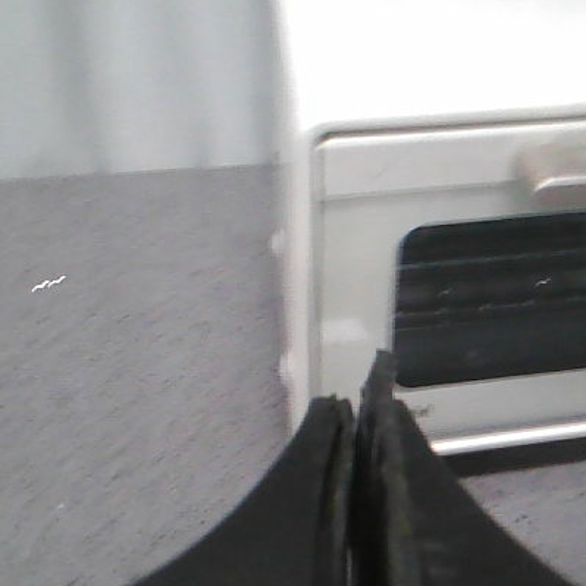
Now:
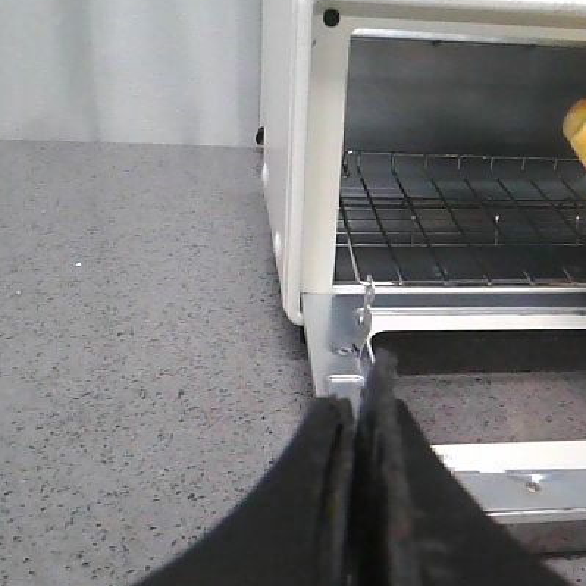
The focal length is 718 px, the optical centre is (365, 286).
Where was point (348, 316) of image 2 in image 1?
hidden
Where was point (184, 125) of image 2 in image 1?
[193, 147]
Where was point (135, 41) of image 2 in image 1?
[131, 62]
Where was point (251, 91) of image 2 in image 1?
[264, 105]
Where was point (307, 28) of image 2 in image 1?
[310, 162]
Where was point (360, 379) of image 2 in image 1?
hidden
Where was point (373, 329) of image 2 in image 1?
hidden
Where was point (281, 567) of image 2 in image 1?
on the gripper
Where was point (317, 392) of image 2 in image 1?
out of view
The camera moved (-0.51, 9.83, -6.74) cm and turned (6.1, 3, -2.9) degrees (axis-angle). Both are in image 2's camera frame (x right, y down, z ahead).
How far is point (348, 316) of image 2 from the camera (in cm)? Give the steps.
Match in image 1: hidden, so can't triangulate
Estimated depth ~ 38.7 cm
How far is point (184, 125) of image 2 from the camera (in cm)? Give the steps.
Match in image 1: (193, 147)
Lens distortion: small
With the camera's turn undone = (193, 147) rotated by (-6.1, -3, 2.9) degrees = (161, 214)
Disparity in y = 214 - 125 = 89 px
Pixels from centre = 214 - 286 = -72 px
Depth = (focal length * move down - pixels from centre * move ahead) / disparity = (718 * 9.83 - (-72) * (-6.74)) / 89 = (7057.94 - 485.28) / 89 = 6572.66 / 89 = 73.9 cm
